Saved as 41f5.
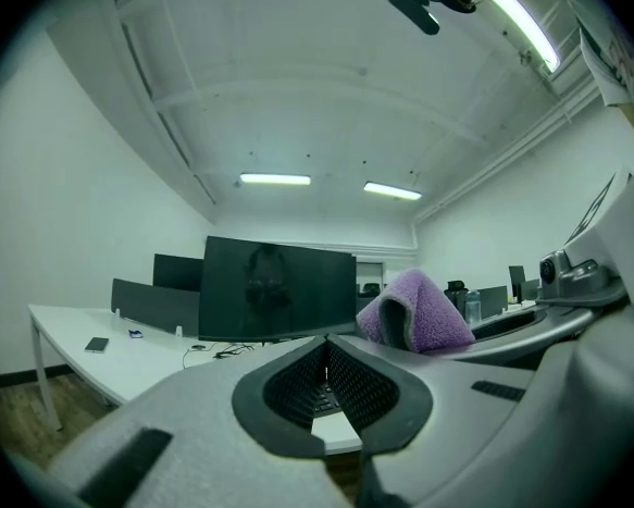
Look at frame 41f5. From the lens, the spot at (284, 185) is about 3.50 m away.
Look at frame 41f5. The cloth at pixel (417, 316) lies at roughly 0.08 m from the camera.
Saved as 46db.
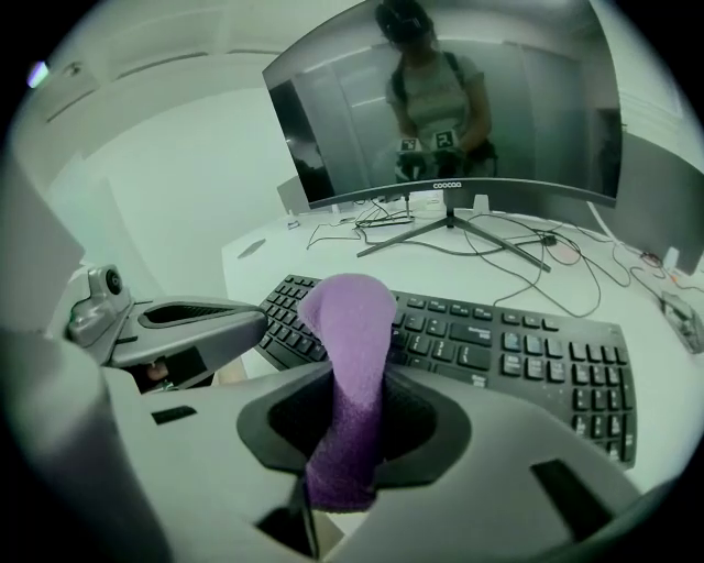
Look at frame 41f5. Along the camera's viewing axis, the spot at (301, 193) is 3.71 m out.
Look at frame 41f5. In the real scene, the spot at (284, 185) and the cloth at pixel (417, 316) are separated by 3.85 m, point to point.
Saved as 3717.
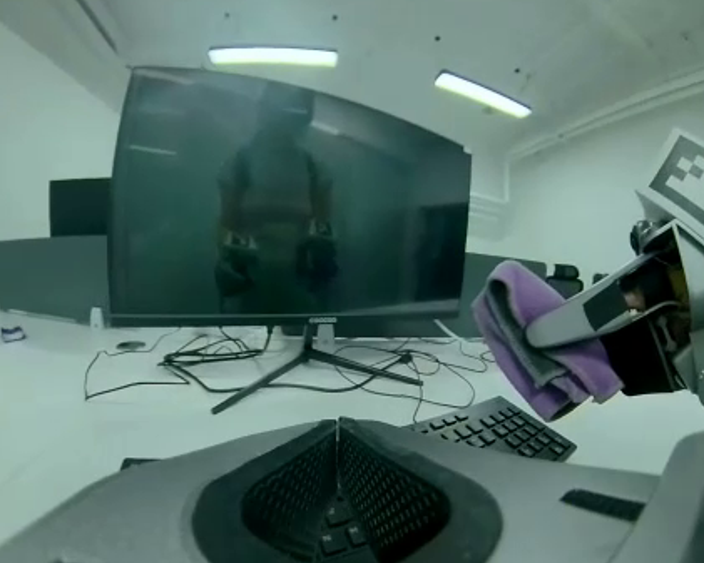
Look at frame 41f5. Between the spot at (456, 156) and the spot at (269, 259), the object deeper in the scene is the spot at (456, 156).
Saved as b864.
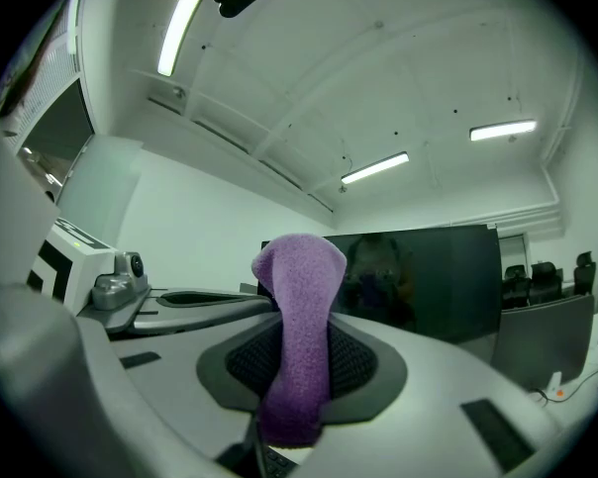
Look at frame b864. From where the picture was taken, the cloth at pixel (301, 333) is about 0.08 m away.
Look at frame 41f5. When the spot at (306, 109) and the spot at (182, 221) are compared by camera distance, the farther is the spot at (182, 221).
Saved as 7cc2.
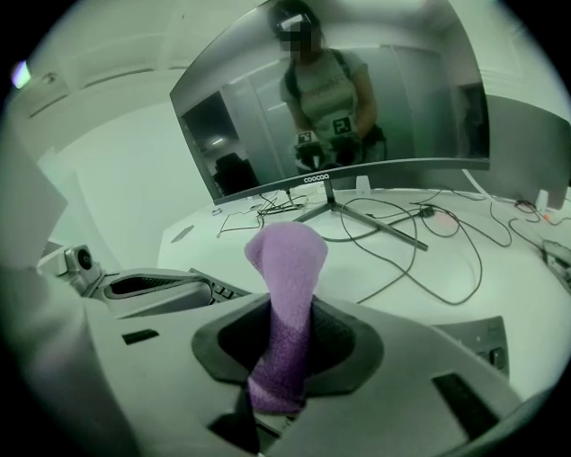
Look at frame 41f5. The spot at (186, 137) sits 2.13 m from the camera.
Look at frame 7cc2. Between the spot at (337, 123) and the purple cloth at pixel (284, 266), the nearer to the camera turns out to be the purple cloth at pixel (284, 266).
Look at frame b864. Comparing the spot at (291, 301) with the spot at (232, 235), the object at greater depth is the spot at (232, 235).
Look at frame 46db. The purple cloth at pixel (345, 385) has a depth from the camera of 0.08 m.
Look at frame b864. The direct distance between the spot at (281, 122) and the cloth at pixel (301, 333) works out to 2.73 m.
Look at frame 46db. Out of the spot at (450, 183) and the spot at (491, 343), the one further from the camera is the spot at (450, 183).
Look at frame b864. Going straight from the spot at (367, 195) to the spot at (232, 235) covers 3.26 m.
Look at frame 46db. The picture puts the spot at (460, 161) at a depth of 0.19 m.
